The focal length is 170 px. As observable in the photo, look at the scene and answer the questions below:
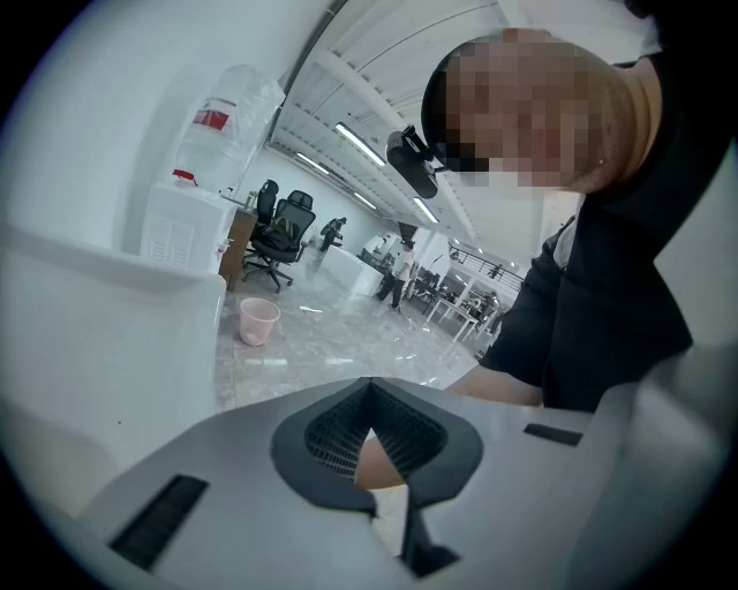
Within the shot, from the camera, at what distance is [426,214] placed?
515.9 cm

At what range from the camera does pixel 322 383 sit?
3.639 feet

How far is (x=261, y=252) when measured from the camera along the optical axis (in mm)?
1648

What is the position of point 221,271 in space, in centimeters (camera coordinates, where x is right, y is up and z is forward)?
(-128.1, 21.1, 124.4)

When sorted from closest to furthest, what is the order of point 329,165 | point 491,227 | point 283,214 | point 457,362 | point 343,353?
point 343,353
point 283,214
point 457,362
point 491,227
point 329,165

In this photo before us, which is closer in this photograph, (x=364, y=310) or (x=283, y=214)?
(x=283, y=214)

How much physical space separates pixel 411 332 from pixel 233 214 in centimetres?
309.1

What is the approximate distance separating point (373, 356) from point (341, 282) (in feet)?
7.778

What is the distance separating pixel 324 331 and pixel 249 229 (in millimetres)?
1169

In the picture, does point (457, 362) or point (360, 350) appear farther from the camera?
point (457, 362)

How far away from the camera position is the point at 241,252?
125.9cm

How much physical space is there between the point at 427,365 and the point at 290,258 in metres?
2.226

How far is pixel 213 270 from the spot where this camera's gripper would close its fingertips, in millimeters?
762

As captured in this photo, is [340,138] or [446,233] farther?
[446,233]

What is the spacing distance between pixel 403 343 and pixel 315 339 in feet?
4.658

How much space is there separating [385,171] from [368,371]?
457.9cm

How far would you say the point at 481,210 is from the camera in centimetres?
315.8

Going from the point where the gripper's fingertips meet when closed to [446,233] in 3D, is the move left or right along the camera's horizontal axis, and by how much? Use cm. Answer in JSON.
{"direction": "right", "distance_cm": 243.5}

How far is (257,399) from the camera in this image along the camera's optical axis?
744 millimetres

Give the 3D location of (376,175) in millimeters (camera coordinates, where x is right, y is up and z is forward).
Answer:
(223, 3278, 4171)

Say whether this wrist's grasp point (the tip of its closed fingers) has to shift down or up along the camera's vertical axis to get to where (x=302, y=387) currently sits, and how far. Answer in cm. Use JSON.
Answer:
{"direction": "down", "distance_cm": 53.3}

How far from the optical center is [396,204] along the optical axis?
5661 millimetres

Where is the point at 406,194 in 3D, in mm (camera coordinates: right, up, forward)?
(1134, 3022, 4657)

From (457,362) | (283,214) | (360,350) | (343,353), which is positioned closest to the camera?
(343,353)

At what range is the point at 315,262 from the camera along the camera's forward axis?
4274 millimetres

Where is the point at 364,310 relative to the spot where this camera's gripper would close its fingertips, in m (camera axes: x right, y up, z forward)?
(-0.067, -0.211, 2.874)

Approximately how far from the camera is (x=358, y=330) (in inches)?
84.63
